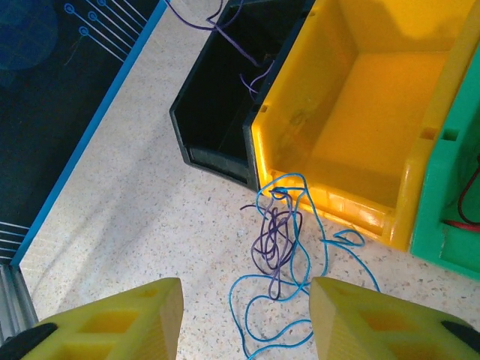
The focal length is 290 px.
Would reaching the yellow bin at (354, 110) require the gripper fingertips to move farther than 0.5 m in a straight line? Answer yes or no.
no
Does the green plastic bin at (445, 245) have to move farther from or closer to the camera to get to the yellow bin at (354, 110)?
farther
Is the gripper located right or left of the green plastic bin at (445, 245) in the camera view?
left
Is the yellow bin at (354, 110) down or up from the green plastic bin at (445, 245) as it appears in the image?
up
